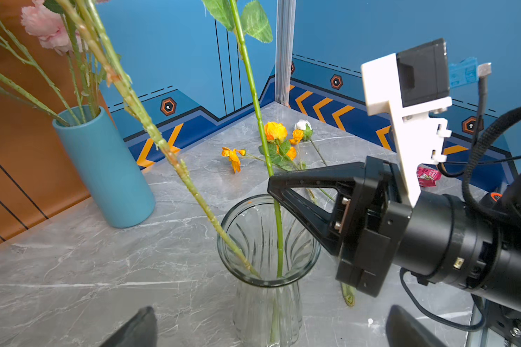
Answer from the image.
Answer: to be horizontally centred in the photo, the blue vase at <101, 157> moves right.
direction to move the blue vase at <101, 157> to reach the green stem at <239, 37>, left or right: right
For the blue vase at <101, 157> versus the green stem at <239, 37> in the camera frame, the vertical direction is down.
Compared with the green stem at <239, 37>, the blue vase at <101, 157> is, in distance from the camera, farther.
